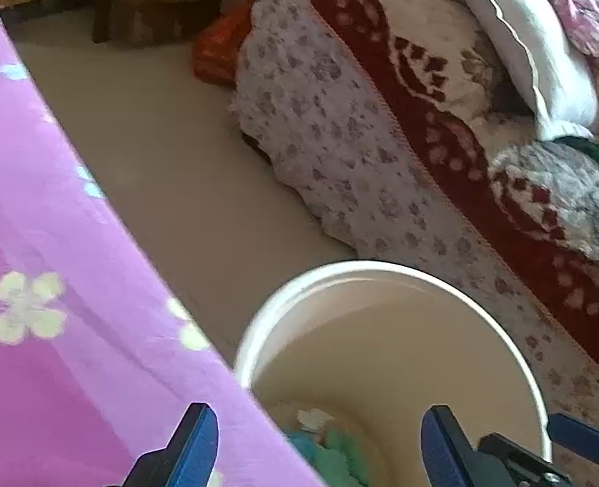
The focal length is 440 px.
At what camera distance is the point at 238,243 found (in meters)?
0.83

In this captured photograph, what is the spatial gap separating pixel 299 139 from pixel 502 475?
2.684 feet

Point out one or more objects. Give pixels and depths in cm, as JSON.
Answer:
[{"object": "bin", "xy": [296, 307], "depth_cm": 33.0}]

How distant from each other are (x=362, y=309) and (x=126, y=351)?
26.0 cm

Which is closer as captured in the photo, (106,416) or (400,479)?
(106,416)

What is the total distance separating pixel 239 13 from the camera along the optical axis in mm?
1161

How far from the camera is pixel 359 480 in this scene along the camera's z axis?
44.3cm

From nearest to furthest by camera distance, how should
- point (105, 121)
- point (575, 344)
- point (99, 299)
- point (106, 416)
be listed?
1. point (106, 416)
2. point (99, 299)
3. point (575, 344)
4. point (105, 121)

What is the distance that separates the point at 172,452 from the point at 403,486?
17.34 inches

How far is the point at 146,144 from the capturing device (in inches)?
37.18

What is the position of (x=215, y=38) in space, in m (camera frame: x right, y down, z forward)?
(-0.237, -0.582, 1.135)

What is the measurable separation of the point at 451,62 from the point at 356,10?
16.6cm

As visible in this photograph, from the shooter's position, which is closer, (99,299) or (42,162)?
(99,299)

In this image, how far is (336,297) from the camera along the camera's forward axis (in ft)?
1.21

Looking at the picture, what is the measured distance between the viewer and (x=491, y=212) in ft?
1.79

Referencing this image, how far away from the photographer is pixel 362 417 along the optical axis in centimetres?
50.0

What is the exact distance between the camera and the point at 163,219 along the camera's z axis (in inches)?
32.31

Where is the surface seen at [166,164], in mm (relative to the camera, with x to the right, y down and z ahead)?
(-286, -177, 919)
